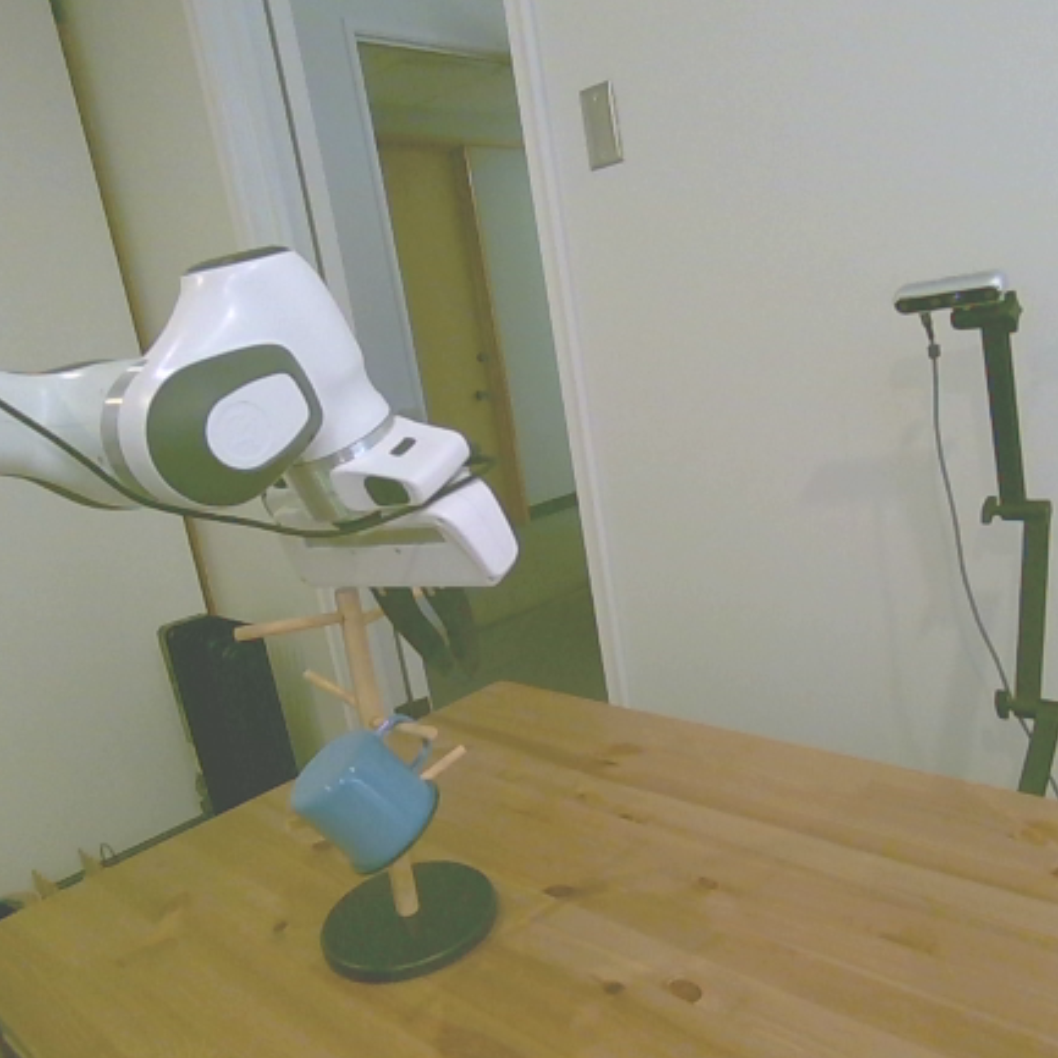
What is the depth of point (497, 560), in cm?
67.6
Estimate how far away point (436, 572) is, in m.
0.700
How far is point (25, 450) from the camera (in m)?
0.584
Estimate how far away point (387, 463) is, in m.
0.644
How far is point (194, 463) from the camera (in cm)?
54.7
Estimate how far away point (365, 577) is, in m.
0.736
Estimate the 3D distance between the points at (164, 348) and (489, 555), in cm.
23.5
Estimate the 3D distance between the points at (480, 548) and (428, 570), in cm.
6.0
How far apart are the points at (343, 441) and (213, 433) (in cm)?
10.2
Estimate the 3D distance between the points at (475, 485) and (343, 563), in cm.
14.1
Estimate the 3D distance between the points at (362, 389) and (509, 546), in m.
0.145
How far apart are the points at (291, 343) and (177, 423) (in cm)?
9.6
